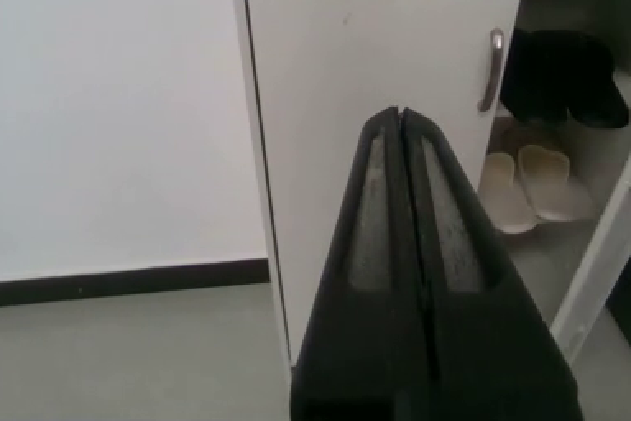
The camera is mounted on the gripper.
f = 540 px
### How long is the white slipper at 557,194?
14.1 cm

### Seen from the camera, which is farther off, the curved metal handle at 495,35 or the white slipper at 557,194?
the white slipper

